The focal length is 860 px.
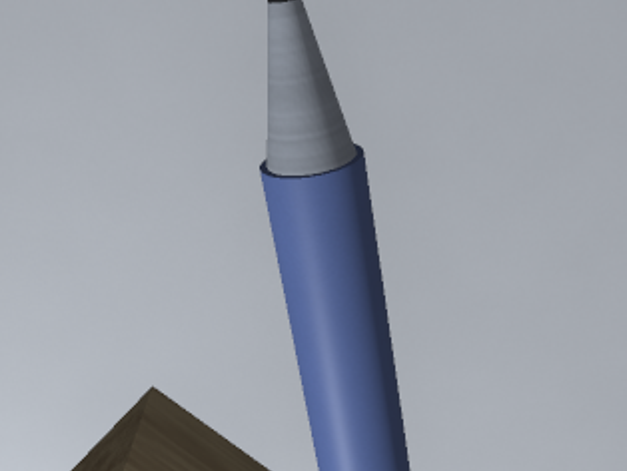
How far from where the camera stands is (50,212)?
0.16 metres

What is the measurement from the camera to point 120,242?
0.17 metres

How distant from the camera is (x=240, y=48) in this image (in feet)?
0.49

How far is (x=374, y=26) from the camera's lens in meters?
0.15

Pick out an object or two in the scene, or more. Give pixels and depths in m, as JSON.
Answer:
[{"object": "marker", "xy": [334, 296], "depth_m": 0.148}]

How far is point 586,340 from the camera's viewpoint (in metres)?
0.17

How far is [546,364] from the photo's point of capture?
6.85 inches
